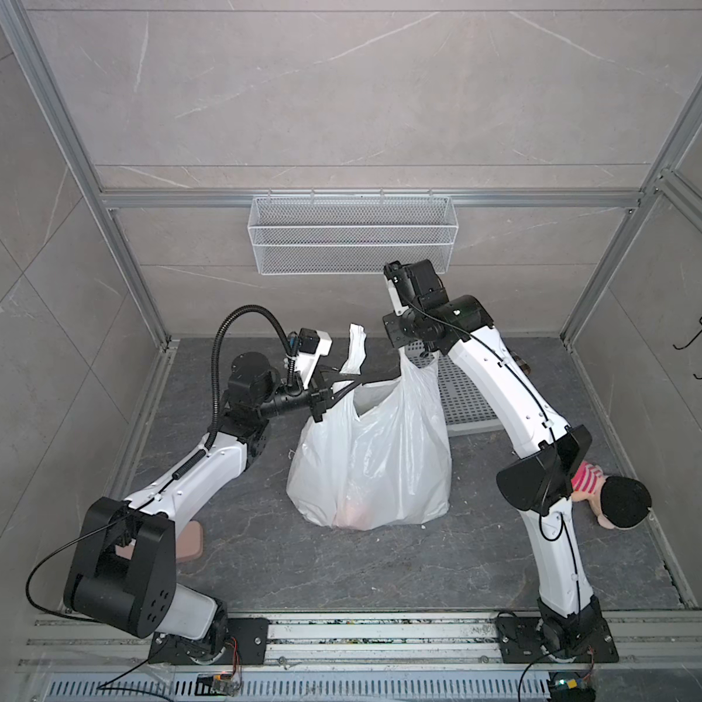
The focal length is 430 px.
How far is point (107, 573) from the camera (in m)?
0.45
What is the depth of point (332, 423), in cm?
76.2
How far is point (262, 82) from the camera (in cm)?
77.4
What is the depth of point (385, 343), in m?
0.79
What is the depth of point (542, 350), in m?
1.22
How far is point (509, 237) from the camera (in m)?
1.03
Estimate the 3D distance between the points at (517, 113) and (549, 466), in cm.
68.4
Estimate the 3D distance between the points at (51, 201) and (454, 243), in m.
0.80
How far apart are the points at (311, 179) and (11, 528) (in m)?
0.86
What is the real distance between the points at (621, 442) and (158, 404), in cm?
118.1
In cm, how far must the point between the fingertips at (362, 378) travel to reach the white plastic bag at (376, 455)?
17.1
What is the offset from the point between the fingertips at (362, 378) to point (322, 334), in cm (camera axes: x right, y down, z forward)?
-6.7, -7.2, -6.1
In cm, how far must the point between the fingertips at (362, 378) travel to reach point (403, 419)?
15.1
